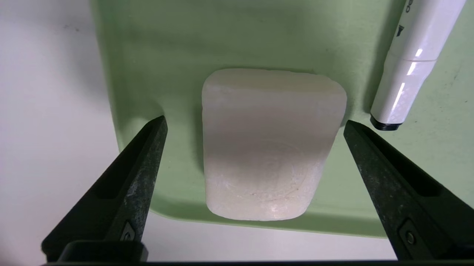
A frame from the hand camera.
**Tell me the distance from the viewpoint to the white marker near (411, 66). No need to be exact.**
96 millimetres

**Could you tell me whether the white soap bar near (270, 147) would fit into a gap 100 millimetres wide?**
Yep

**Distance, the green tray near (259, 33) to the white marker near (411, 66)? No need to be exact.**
63 millimetres

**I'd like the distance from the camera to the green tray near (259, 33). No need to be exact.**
103 millimetres

